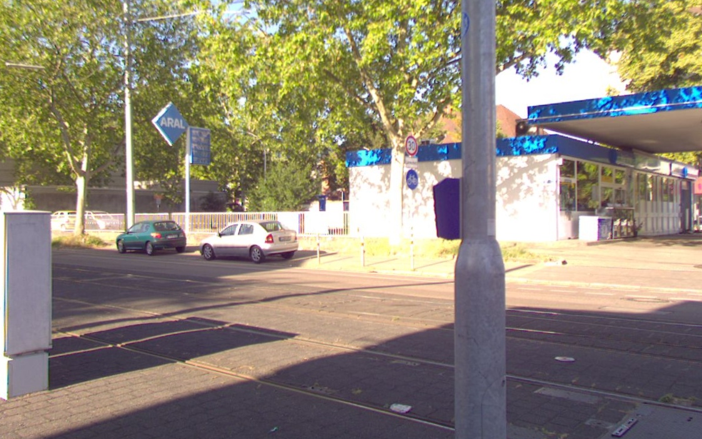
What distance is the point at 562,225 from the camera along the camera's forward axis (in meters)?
23.7

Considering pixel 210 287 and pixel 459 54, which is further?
pixel 210 287

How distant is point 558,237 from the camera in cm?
2336

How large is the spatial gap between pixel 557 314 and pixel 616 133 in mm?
20532

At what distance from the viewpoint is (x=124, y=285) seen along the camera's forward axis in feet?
40.7

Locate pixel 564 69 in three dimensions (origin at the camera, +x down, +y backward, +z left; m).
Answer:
(-4.85, -21.11, -7.06)

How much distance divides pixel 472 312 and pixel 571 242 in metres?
15.5

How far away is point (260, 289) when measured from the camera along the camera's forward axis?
39.4 ft

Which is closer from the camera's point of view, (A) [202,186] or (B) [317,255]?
(B) [317,255]

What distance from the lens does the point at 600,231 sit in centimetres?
2407

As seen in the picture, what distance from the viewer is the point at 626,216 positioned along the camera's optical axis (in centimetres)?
2651

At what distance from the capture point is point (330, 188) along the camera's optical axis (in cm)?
7202

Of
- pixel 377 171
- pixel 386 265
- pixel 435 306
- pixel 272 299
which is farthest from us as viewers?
pixel 377 171

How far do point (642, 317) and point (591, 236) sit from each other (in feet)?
54.2

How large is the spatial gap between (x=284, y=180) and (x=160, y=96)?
7.66 metres

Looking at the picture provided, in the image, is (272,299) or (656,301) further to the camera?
(656,301)

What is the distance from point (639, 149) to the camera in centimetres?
3359

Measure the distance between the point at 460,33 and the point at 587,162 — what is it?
25.8 metres

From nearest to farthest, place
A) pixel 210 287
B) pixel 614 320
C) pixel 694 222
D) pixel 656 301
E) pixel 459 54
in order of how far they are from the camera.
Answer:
pixel 459 54, pixel 614 320, pixel 656 301, pixel 210 287, pixel 694 222

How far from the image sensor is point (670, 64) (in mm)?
50848

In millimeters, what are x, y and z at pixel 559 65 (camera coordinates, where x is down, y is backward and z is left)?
(-4965, -21047, -6870)

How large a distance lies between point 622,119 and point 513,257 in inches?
311

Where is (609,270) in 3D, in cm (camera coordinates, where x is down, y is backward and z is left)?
(126, -1647, -660)
